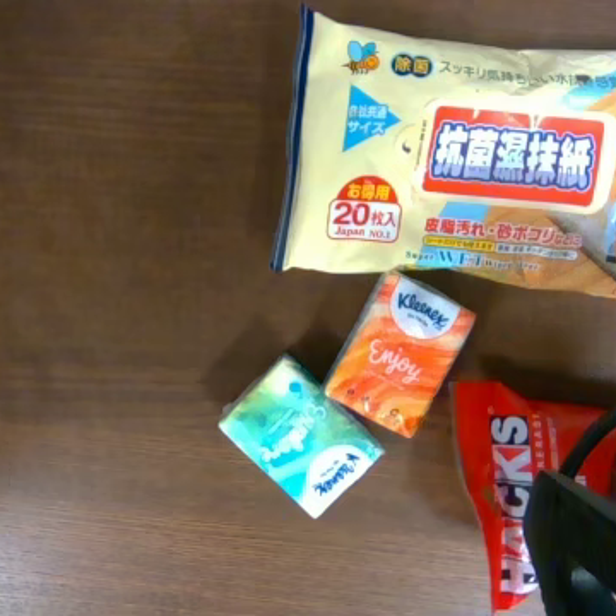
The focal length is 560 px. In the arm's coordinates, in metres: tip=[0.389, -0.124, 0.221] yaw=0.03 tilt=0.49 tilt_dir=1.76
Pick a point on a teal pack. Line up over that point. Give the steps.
Teal pack: at (310, 445)
Spot straight below the gripper: (286, 382)
Gap right in the image ≈ 0.012 m
Gap up in the image ≈ -0.033 m
Image right, in the arm's axes = (cos(yaw), sin(yaw)) = (cos(0.03), sin(0.03)) = (1.000, 0.030)
Image up, in the arm's axes = (-sin(yaw), cos(yaw)) = (-0.030, 1.000)
Move = gap right * image right + gap up * image up = 0.012 * (1.000, 0.030) + (-0.033) * (-0.030, 1.000) = (0.013, -0.033) m
Target = tip + move = (0.389, -0.124) + (0.013, -0.033) = (0.402, -0.157) m
Distance to move = sqrt(0.013^2 + (-0.033)^2) = 0.035 m
Already lined up (within 0.02 m)? 0.035 >= 0.02, so no
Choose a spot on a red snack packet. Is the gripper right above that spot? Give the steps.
Red snack packet: at (519, 433)
Spot straight below the gripper: (286, 382)
Gap right in the image ≈ 0.113 m
Gap up in the image ≈ -0.021 m
Image right, in the arm's axes = (cos(yaw), sin(yaw)) = (cos(0.03), sin(0.03)) = (1.000, 0.030)
Image up, in the arm's axes = (-sin(yaw), cos(yaw)) = (-0.030, 1.000)
Move = gap right * image right + gap up * image up = 0.113 * (1.000, 0.030) + (-0.021) * (-0.030, 1.000) = (0.114, -0.018) m
Target = tip + move = (0.389, -0.124) + (0.114, -0.018) = (0.503, -0.142) m
Distance to move = sqrt(0.114^2 + (-0.018)^2) = 0.115 m
Lined up (within 0.02 m)? 0.115 >= 0.02, so no
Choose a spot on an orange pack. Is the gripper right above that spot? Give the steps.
Orange pack: at (413, 327)
Spot straight below the gripper: (286, 382)
Gap right in the image ≈ 0.065 m
Gap up in the image ≈ 0.029 m
Image right, in the arm's axes = (cos(yaw), sin(yaw)) = (cos(0.03), sin(0.03)) = (1.000, 0.030)
Image up, in the arm's axes = (-sin(yaw), cos(yaw)) = (-0.030, 1.000)
Move = gap right * image right + gap up * image up = 0.065 * (1.000, 0.030) + 0.029 * (-0.030, 1.000) = (0.064, 0.031) m
Target = tip + move = (0.389, -0.124) + (0.064, 0.031) = (0.453, -0.093) m
Distance to move = sqrt(0.064^2 + 0.031^2) = 0.071 m
Lined up (within 0.02 m)? 0.071 >= 0.02, so no
